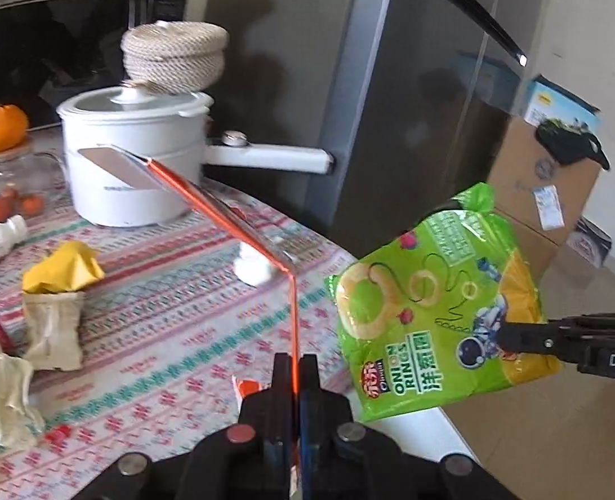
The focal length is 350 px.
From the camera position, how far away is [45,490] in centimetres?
15.9

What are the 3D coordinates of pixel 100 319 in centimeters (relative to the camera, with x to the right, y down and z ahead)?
(-22.5, 7.2, 32.4)

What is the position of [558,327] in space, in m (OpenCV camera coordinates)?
(0.140, 0.040, 0.152)

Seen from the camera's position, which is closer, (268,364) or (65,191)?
(268,364)

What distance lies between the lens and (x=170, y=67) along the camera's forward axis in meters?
0.429

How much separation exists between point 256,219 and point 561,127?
909 millimetres

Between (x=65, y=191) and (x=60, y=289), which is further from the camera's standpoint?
(x=65, y=191)

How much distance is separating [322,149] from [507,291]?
458 mm

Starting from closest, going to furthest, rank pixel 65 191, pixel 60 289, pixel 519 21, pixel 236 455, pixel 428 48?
pixel 236 455 < pixel 60 289 < pixel 65 191 < pixel 428 48 < pixel 519 21

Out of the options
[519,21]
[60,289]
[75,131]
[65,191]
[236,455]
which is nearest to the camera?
[236,455]

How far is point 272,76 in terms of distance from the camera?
658 millimetres

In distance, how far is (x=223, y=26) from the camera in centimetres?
73.8

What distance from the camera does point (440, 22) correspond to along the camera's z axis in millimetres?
525

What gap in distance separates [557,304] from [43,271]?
1.653 meters

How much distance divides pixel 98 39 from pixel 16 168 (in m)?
0.265

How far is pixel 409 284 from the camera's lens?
248 mm

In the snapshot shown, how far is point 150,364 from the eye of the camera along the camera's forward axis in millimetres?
296

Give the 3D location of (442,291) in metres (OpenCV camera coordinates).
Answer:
(0.095, 0.028, 0.230)

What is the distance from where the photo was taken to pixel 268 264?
40.6 centimetres

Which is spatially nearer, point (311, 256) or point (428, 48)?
point (311, 256)

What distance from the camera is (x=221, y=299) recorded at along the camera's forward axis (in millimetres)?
391

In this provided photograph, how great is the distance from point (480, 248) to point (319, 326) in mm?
220

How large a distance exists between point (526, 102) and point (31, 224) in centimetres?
133.4
